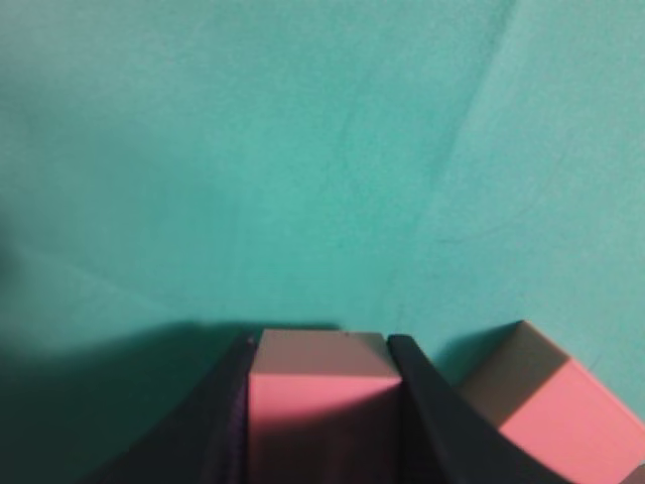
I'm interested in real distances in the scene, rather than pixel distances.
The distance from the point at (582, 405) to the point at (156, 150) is 5.1 inches.
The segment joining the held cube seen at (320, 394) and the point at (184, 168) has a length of 3.2 inches.
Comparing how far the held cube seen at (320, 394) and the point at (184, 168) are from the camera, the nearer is the held cube seen at (320, 394).
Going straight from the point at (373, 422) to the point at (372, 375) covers 0.4 inches.
